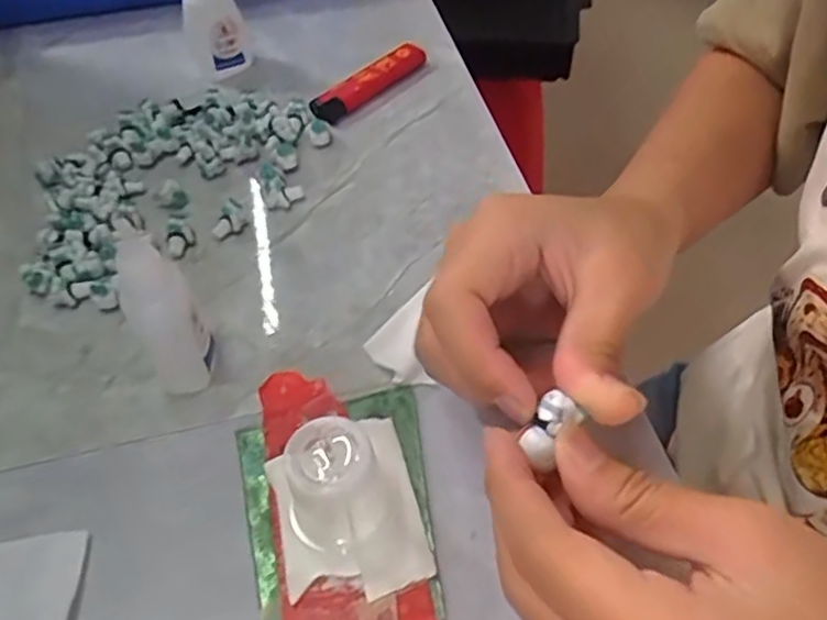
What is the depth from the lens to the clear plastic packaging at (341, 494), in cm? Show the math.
Edges: (334, 415), (334, 556)
Physical span parallel to the image plane ≈ 4.5 cm
Apparent span = 556 − 415 = 141 px
Focal length ≈ 690 px
Depth = focal length × physical span ÷ apparent span = 690 × 4.5 ÷ 141 = 22.0 cm
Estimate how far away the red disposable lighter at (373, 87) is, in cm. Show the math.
Edges: (316, 117), (420, 48)
Physical span parallel to the image plane ≈ 7.2 cm
Apparent span = √((420 − 316)² + (117 − 48)²) = 125 px
Depth = focal length × physical span ÷ apparent span = 690 × 7.2 ÷ 125 = 39.7 cm
